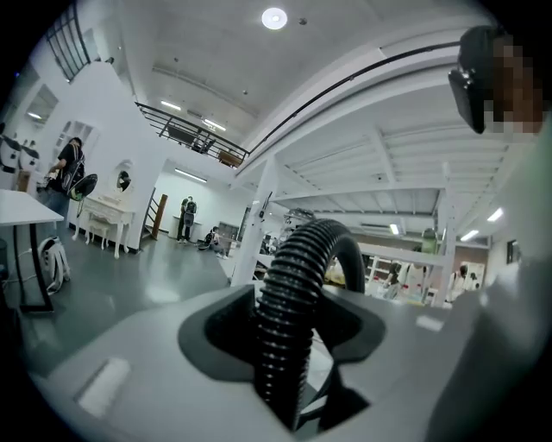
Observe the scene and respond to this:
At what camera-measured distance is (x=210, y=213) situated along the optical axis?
4.803 metres

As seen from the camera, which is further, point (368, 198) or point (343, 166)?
point (343, 166)

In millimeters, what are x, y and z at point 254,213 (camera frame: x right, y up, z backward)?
(-400, 120, -1980)

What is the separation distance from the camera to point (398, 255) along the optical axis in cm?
56.5

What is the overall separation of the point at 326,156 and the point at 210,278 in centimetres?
306.3

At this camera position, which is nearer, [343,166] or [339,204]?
[339,204]

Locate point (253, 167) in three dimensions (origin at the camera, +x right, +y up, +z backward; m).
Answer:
(-0.650, 1.300, -2.987)

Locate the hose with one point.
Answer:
(320, 246)

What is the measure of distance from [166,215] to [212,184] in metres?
2.142

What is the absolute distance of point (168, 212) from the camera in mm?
3769

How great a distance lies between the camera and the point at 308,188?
11.198 feet

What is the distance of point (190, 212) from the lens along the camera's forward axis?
370.0 centimetres

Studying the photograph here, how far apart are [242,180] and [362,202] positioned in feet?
12.209

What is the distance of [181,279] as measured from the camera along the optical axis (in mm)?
1662

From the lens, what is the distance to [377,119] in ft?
3.298

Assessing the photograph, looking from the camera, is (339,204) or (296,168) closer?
(339,204)

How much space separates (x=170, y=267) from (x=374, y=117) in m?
3.666

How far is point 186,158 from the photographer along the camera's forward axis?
3377mm
